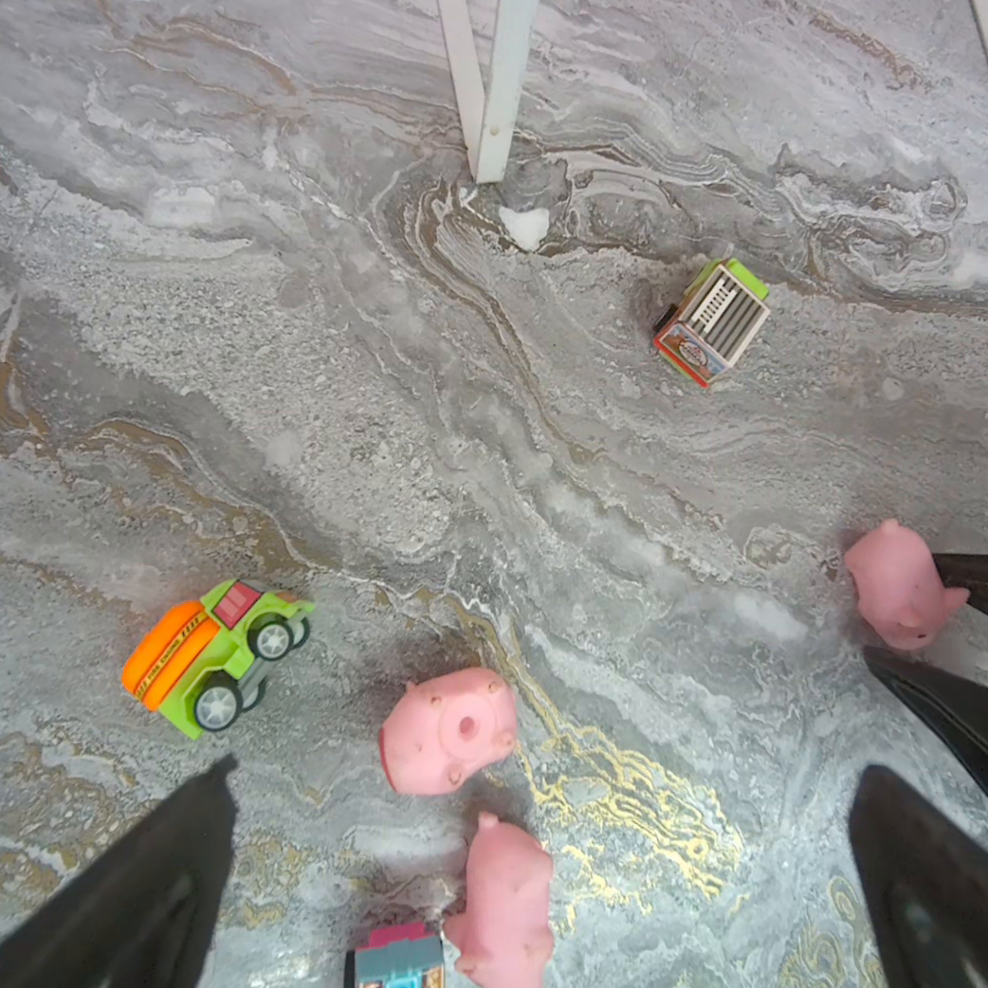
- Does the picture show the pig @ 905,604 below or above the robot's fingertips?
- Above.
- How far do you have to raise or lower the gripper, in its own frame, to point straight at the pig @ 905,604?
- 7.8 centimeters down.
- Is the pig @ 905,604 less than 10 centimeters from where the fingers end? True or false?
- False.
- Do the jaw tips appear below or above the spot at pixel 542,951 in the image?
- Above.
